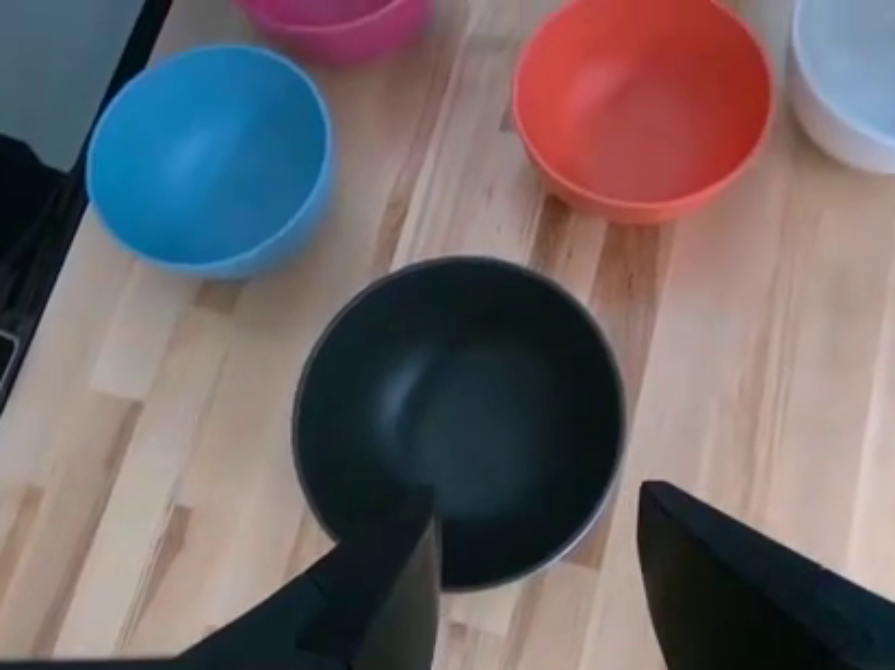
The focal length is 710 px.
The in-plane displacement between the gripper axis and the magenta pink bowl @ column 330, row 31 amounts to 4.1 inches to the left and 4.4 inches up.
Along the tool axis, the magenta pink bowl sits beyond the tool tip by 15.1 inches.
